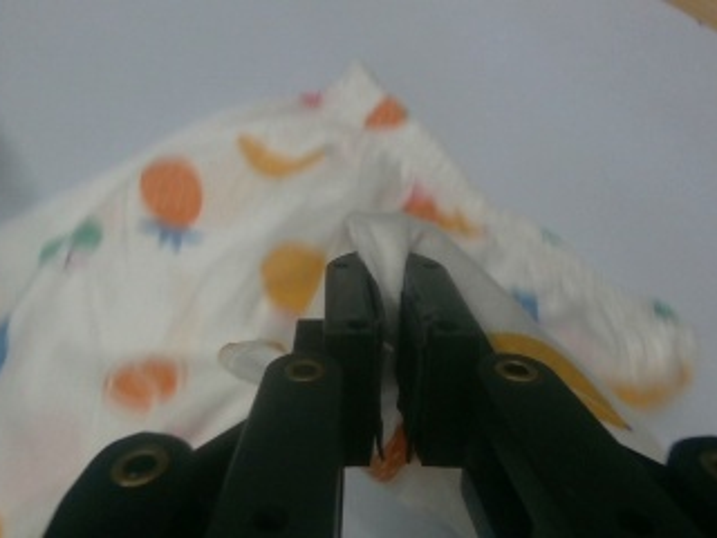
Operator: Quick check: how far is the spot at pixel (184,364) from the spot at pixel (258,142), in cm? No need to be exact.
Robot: ~10 cm
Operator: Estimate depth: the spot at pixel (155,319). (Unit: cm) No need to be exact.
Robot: Close to 19 cm.
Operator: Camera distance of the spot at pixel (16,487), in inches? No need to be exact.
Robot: Its depth is about 6 in.
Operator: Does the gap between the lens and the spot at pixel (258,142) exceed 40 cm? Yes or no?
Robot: no
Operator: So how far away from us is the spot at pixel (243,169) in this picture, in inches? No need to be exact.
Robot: It's about 8 in away.
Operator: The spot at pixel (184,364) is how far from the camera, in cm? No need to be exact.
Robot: Somewhere near 18 cm.
